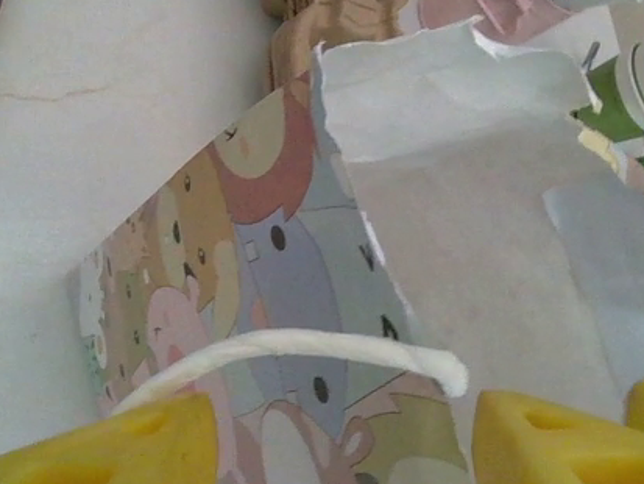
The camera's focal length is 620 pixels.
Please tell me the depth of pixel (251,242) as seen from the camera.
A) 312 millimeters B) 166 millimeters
B
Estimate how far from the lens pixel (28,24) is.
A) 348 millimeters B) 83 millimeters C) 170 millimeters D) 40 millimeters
A
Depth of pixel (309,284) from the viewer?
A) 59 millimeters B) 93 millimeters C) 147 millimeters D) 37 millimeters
C
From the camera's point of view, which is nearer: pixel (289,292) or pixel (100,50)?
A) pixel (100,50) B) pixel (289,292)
B
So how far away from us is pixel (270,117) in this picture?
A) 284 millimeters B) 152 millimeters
B
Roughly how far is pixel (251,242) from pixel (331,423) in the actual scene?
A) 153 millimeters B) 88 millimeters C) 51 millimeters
C
